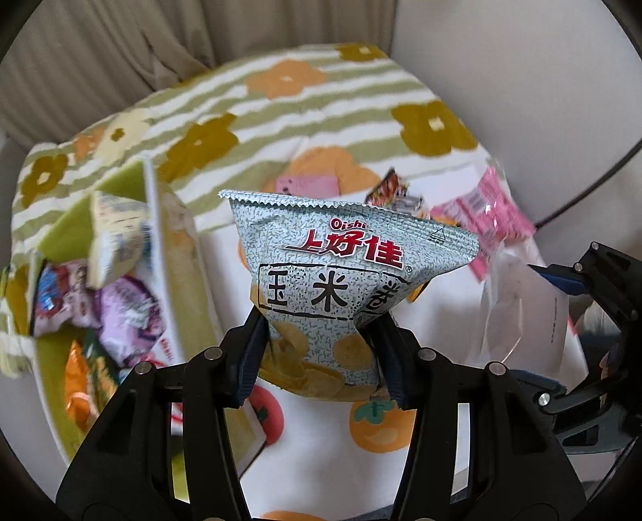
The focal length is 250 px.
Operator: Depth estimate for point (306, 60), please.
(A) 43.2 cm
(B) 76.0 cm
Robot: (B)
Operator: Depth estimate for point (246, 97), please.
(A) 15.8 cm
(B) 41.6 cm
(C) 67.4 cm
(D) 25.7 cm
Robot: (C)
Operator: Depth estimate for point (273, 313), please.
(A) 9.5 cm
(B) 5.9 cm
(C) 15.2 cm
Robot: (A)
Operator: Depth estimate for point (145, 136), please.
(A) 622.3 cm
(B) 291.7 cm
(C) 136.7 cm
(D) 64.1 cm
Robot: (D)
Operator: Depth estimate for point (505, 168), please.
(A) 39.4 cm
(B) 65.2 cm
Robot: (B)
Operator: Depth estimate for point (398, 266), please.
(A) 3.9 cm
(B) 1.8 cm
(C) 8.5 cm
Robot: (C)
